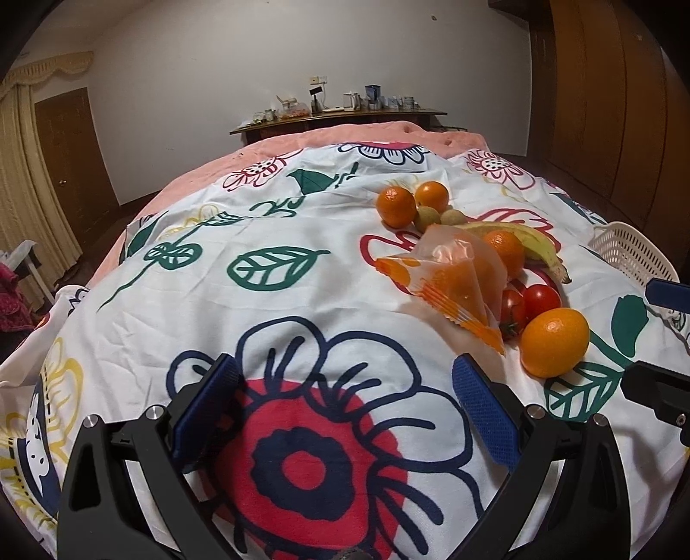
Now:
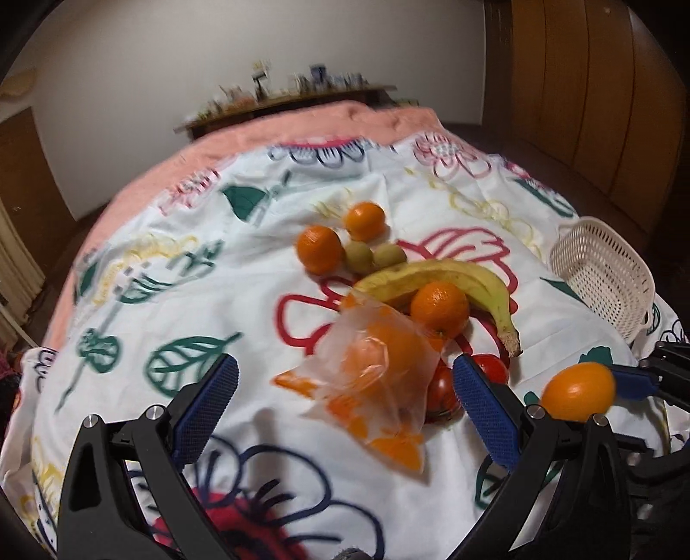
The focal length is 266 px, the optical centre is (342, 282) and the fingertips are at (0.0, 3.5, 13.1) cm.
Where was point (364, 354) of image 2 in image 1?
[453, 249]
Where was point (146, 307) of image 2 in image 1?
[230, 227]
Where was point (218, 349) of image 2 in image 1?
[310, 257]
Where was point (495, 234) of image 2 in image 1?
[540, 216]
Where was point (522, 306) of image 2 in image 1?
[566, 260]
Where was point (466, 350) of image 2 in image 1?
[523, 288]
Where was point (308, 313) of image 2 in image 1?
[388, 249]
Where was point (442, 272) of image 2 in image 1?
[501, 228]
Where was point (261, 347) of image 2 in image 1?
[349, 264]
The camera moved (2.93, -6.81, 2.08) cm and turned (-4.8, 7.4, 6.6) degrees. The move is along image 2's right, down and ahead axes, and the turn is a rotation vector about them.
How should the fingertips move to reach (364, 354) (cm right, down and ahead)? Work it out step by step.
Match in image 1: (453, 249)
Lens distortion: small
Without the rotation = (453, 249) rotated by (4.8, -7.4, -6.6) degrees = (410, 218)
Shift in y = 218 - 354 = -136 px
Pixels from centre = 218 - 282 = -64 px
Depth = (focal length * move down - pixels from centre * move ahead) / shift = (266 * (-6.81) - (-64) * 2.08) / (-136) = (-1811.46 - (-133.12)) / (-136) = -1678.34 / (-136) = 12.3 cm
Right of the camera = (x - centre x) * depth / focal length = (364 - 342) * 12.3 / 266 = 1.0 cm
Down from the camera = (y - centre y) * depth / focal length = (354 - 282) * 12.3 / 266 = 3.3 cm
From the fingertips = (right, down, depth) - fingertips = (1.0, 3.3, 12.3) - (0.0, 3.5, 13.1) = (1.0, -0.2, -0.8) cm
Between the fingers? yes
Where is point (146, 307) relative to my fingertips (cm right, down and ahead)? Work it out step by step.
Match in image 1: (230, 227)
Lens distortion: too large to triangulate
Depth by eye ≈ 16.5 cm
Right of the camera ≈ -15.3 cm
Down from the camera ≈ 1.9 cm
From the fingertips = (right, down, depth) - fingertips = (-15.3, 1.9, 16.5) - (0.0, 3.5, 13.1) = (-15.3, -1.6, 3.4) cm
Between the fingers? no
